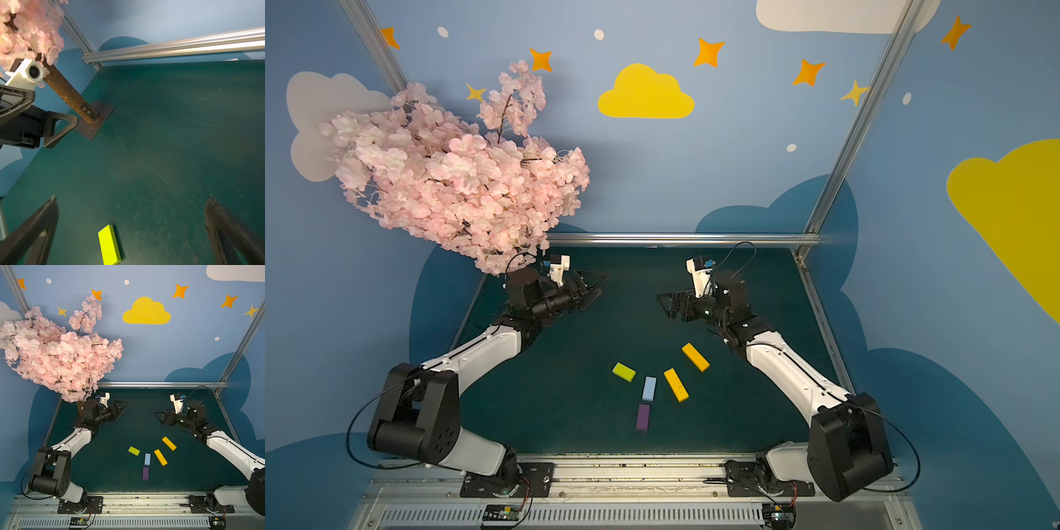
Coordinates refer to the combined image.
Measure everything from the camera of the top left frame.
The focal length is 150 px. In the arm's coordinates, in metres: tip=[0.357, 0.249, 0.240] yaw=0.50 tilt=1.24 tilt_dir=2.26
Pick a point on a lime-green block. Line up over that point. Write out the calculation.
Lime-green block: pixel (109, 245)
Spot straight below the gripper: (195, 247)
Offset right in the image ≈ -0.161 m
Offset up in the image ≈ 0.008 m
Image right, in the arm's axes = (cos(yaw), sin(yaw)) = (cos(0.50), sin(0.50)) = (0.878, 0.479)
Image up, in the arm's axes = (-sin(yaw), cos(yaw)) = (-0.479, 0.878)
Move = offset right × image right + offset up × image up = -0.161 × (0.878, 0.479) + 0.008 × (-0.479, 0.878) = (-0.145, -0.070) m
Goal = tip + move = (0.357, 0.249) + (-0.145, -0.070) = (0.212, 0.179) m
Length of the move = √((-0.145)² + (-0.070)²) = 0.161 m
Lined up already (within 0.02 m)? 0.161 ≥ 0.02, so no
